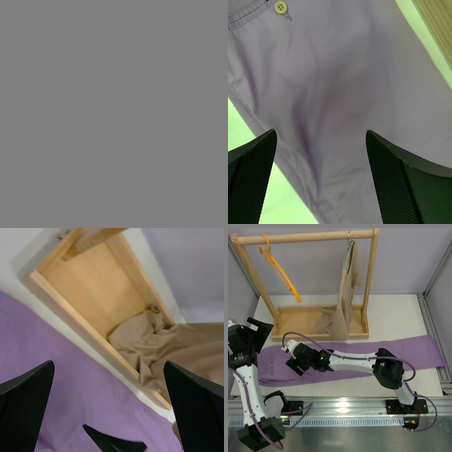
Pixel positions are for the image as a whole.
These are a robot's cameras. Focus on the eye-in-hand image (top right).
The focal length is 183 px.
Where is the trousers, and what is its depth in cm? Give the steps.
Location: (360, 84)
Edges: (253, 132), (410, 27)
Span in the image = √((410 - 253)² + (132 - 27)²) = 189 px
Actual span ≈ 23.8 cm
Depth = focal length · actual span / span in the image = 183 · 23.8 / 189 = 23.0 cm
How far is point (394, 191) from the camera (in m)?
0.089
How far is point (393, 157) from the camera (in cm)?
9.0
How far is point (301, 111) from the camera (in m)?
0.227
